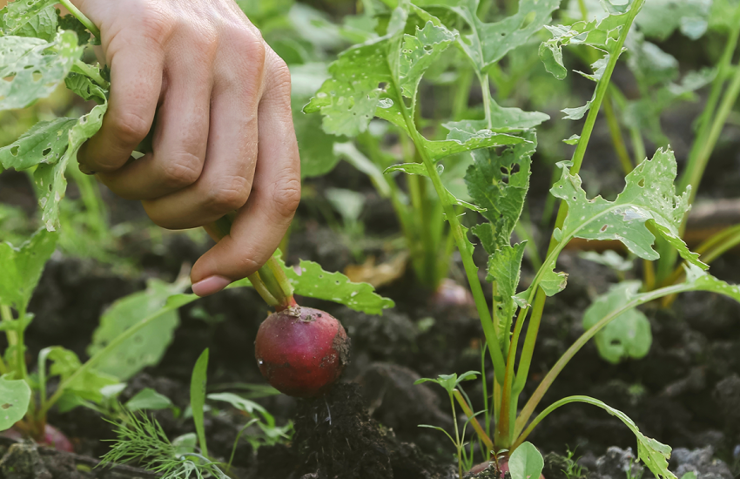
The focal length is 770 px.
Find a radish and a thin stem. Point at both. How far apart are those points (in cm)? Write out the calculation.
Radish: at (292, 333), depth ≈ 30.5 cm
Thin stem: at (461, 246), depth ≈ 30.3 cm
Offset across the image ≈ 7.6 cm
Depth offset = 30.5 - 30.3 = 0.2 cm
Straight-line distance = √(offset across the image² + depth offset²) = √(7.6² + 0.2²) = 7.6 cm
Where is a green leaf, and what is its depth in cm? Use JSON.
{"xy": [630, 209], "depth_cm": 29.0}
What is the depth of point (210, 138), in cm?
27.0
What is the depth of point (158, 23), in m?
0.258
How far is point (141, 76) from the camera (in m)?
0.254
